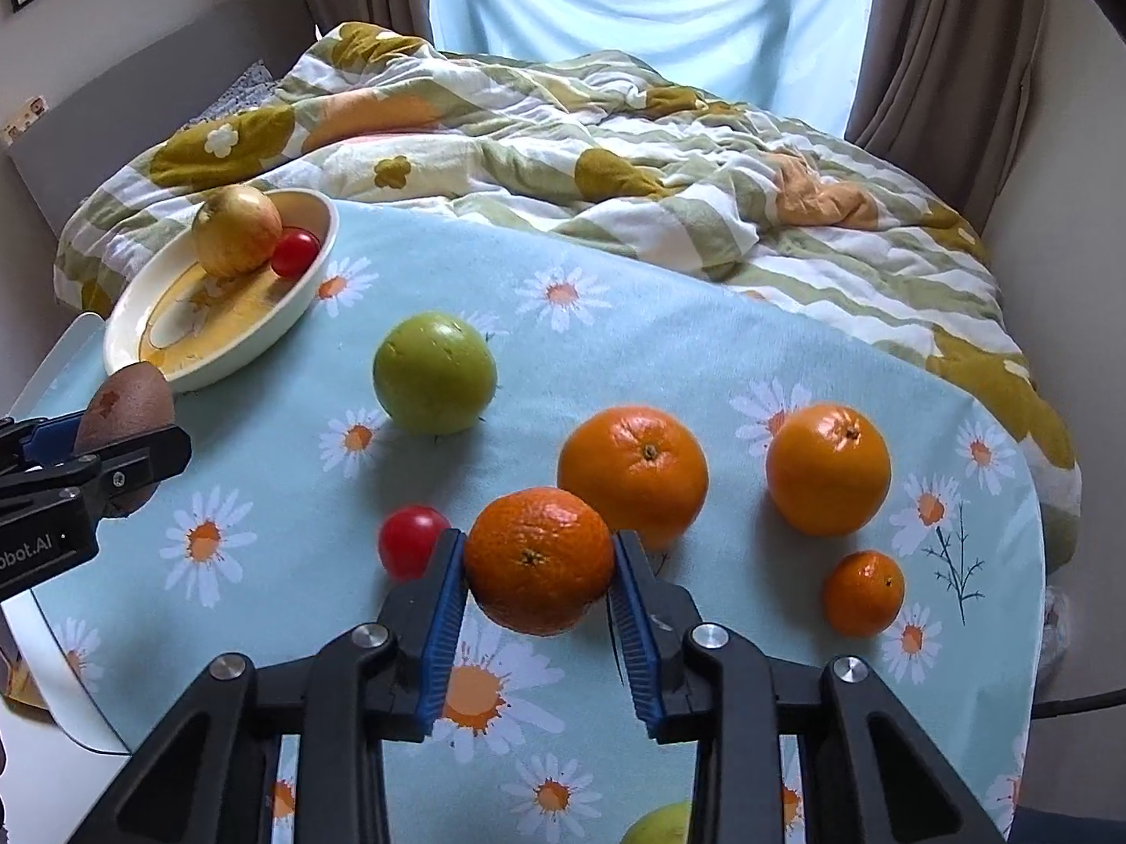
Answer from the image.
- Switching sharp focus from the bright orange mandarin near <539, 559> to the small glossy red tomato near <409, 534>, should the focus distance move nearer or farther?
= farther
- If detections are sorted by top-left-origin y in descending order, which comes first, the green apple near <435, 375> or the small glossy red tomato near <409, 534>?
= the small glossy red tomato
